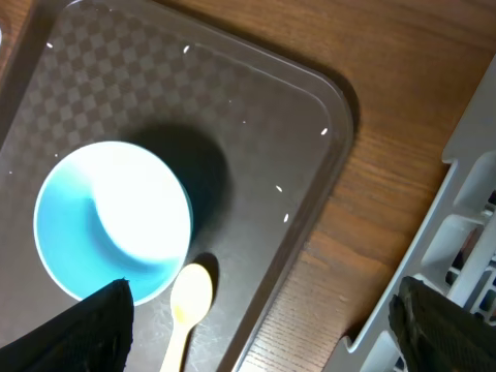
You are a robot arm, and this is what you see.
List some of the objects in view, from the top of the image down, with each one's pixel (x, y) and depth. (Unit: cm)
1. blue bowl: [107, 212]; 29.3 cm
2. wooden spoon: [191, 296]; 27.3 cm

